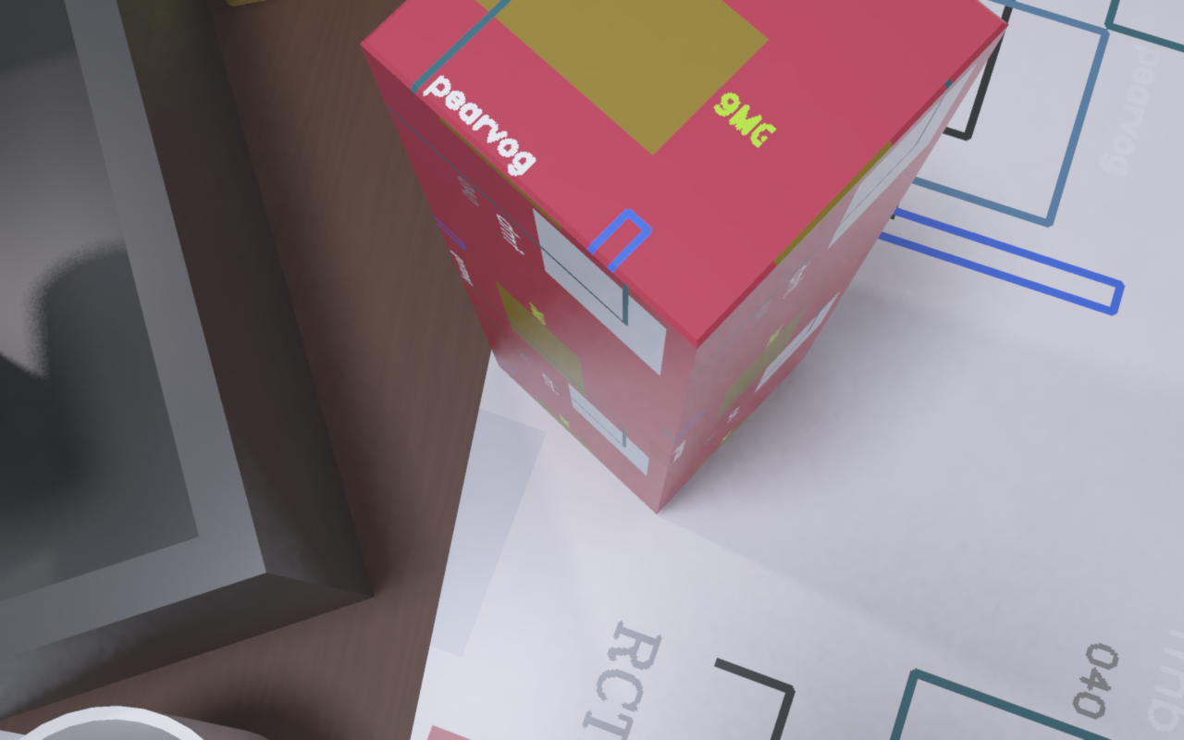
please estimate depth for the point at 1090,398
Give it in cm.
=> 39.3 centimetres
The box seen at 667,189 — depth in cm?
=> 18.1 centimetres
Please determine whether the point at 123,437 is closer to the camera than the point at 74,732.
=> no
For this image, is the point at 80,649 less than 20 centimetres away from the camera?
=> no
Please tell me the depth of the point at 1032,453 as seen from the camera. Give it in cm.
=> 39.0 centimetres
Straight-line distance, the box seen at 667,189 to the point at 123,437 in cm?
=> 27.2 centimetres
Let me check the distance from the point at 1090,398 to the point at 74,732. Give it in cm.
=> 31.0 centimetres
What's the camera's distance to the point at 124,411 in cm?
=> 39.7 centimetres
